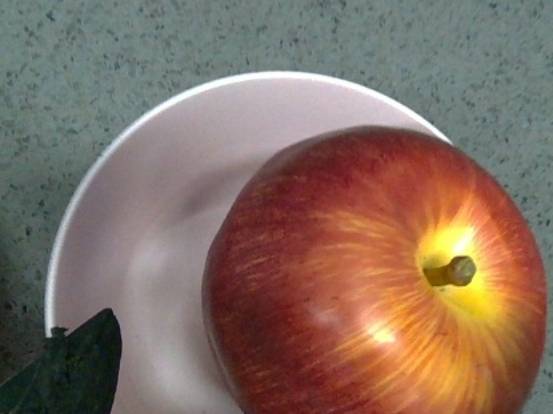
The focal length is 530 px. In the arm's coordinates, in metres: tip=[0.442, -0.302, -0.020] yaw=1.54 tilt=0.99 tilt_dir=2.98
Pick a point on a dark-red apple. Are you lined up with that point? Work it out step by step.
Dark-red apple: pixel (376, 300)
Where the gripper would land if lowered vertically: (341, 331)
Offset right in the image ~ 0.004 m
Offset up in the image ~ 0.004 m
Image right, in the arm's axes = (cos(yaw), sin(yaw)) = (cos(1.54), sin(1.54)) = (0.031, 1.000)
Image up, in the arm's axes = (-sin(yaw), cos(yaw)) = (-1.000, 0.031)
Move = offset right * image right + offset up * image up = 0.004 * (0.031, 1.000) + 0.004 * (-1.000, 0.031) = (-0.004, 0.004) m
Goal = tip + move = (0.442, -0.302) + (-0.004, 0.004) = (0.438, -0.298) m
Distance to move = sqrt((-0.004)**2 + 0.004**2) = 0.006 m
Lined up (within 0.02 m)? 0.006 < 0.02, so yes
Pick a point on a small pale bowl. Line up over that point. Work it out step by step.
Small pale bowl: pixel (136, 242)
Where the gripper would land if lowered vertically: (341, 331)
Offset right in the image ~ -0.045 m
Offset up in the image ~ 0.035 m
Image right, in the arm's axes = (cos(yaw), sin(yaw)) = (cos(1.54), sin(1.54)) = (0.031, 1.000)
Image up, in the arm's axes = (-sin(yaw), cos(yaw)) = (-1.000, 0.031)
Move = offset right * image right + offset up * image up = -0.045 * (0.031, 1.000) + 0.035 * (-1.000, 0.031) = (-0.036, -0.044) m
Goal = tip + move = (0.442, -0.302) + (-0.036, -0.044) = (0.406, -0.346) m
Distance to move = sqrt((-0.036)**2 + (-0.044)**2) = 0.057 m
Lined up before the move (within 0.02 m)? 0.057 >= 0.02, so no
